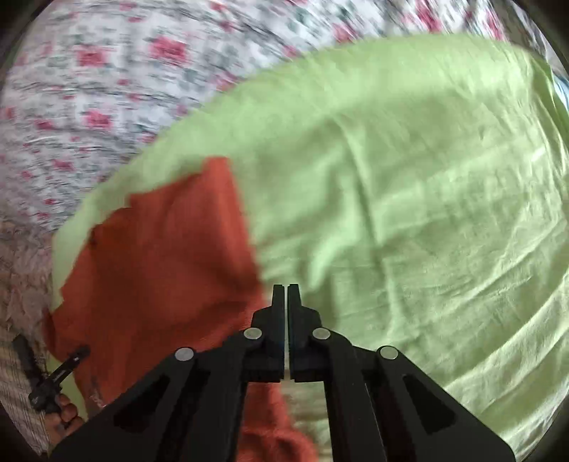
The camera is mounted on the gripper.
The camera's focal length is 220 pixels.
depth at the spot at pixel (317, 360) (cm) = 7.0
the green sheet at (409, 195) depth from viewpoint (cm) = 11.9
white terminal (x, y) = Not visible
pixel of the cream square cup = Not visible
